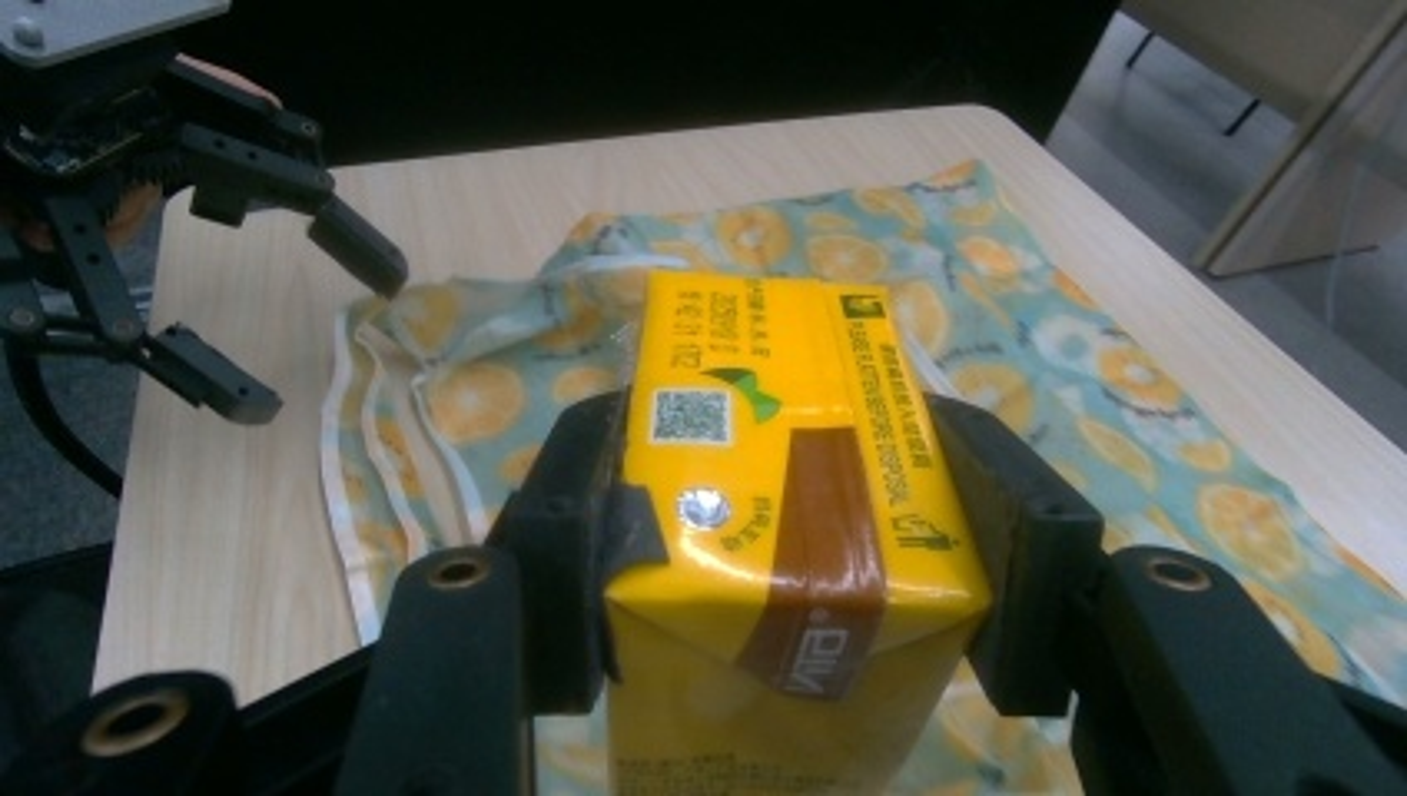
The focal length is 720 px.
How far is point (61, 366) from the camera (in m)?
1.10
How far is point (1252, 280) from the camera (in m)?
1.43
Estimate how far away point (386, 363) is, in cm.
32.5
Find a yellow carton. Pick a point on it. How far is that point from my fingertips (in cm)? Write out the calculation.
Where the fingertips would meet: pixel (759, 439), depth ≈ 11.2 cm
Yellow carton: pixel (798, 625), depth ≈ 7.4 cm
Forward = object depth - fingertip depth = 7.4 - 11.2 = -3.8 cm
Right of the fingertips ≈ 0.1 cm
Down from the fingertips ≈ 1.7 cm
Total distance = √(forward² + right² + down²) = √((-3.8)² + 0.1² + 1.7²) = 4.2 cm
